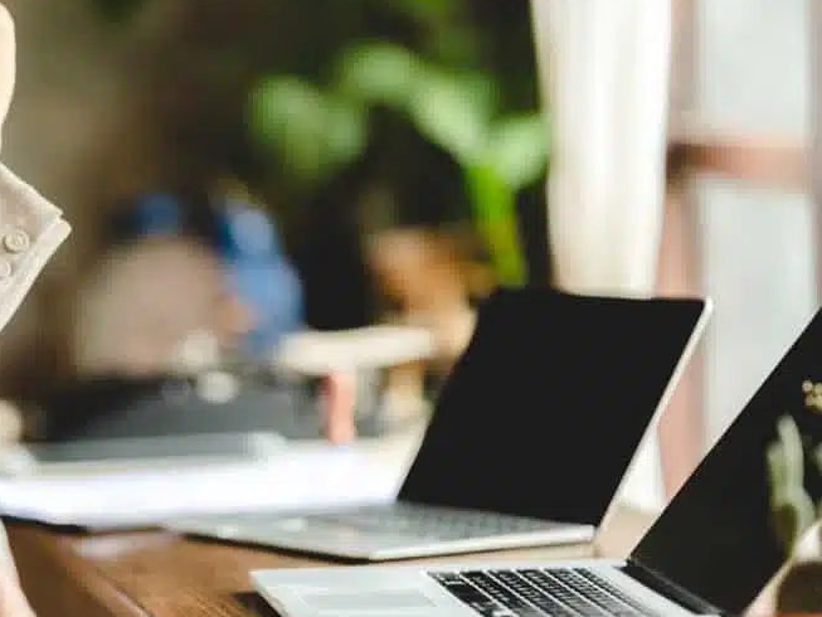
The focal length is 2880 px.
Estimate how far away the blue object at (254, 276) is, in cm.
346.0
